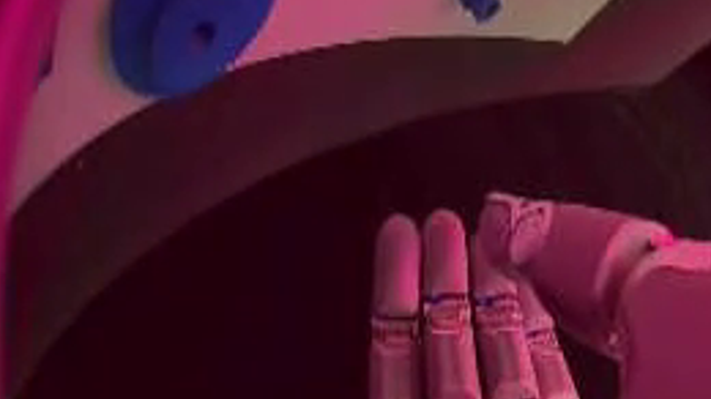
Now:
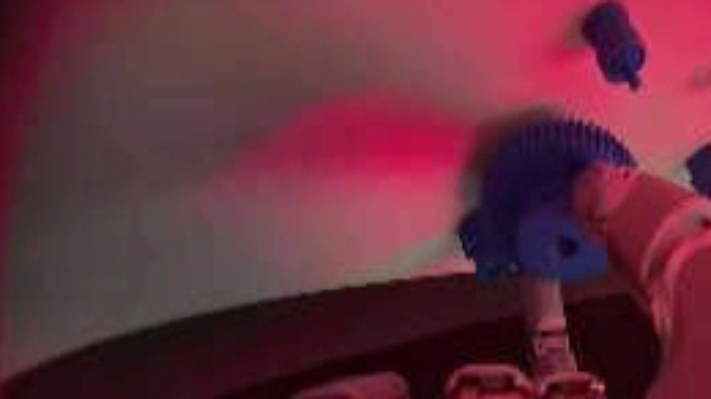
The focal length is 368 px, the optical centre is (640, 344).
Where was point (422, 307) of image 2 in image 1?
[409, 78]
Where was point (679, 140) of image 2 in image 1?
out of view
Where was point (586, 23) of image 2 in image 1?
out of view
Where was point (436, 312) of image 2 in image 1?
[417, 88]
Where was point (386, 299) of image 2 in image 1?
[385, 63]
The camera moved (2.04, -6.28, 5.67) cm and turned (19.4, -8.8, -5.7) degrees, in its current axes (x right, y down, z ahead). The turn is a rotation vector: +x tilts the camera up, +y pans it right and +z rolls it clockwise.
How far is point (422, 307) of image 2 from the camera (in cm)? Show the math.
In image 1: (409, 78)
Lens distortion: too large to triangulate
Depth by eye ≈ 19.6 cm
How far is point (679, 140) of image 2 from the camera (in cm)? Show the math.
In image 1: out of view, so can't triangulate
Depth by eye ≈ 17.9 cm
